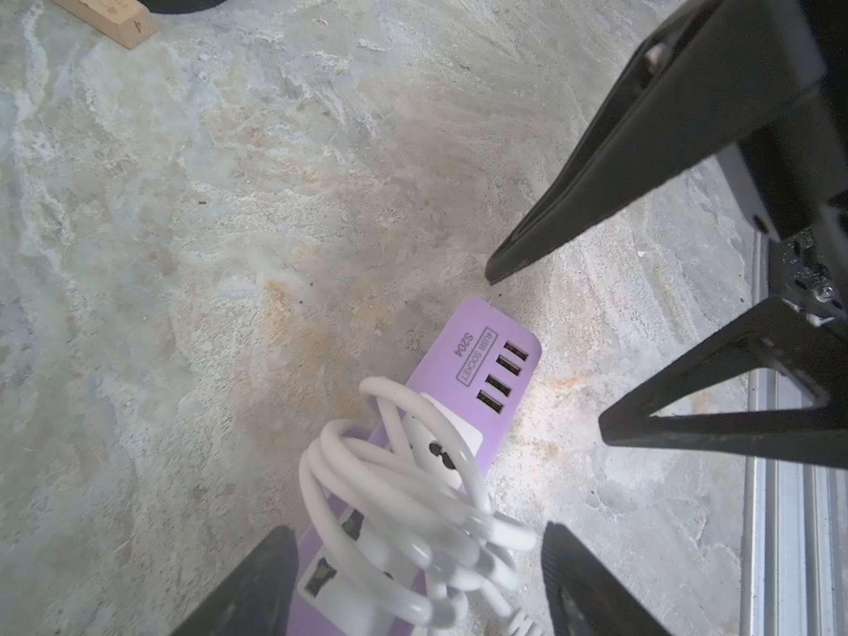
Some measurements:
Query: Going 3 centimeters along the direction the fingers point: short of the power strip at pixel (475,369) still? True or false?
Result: true
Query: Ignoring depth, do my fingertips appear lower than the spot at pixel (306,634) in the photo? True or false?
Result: False.
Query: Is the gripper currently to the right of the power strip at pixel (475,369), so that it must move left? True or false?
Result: false
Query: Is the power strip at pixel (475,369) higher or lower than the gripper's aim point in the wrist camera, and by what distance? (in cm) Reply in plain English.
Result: The up/down offset of the power strip at pixel (475,369) from the tool axis, in the gripper frame, is 0.6 centimeters up.
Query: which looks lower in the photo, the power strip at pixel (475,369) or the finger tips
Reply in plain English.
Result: The finger tips are lower in the photo.
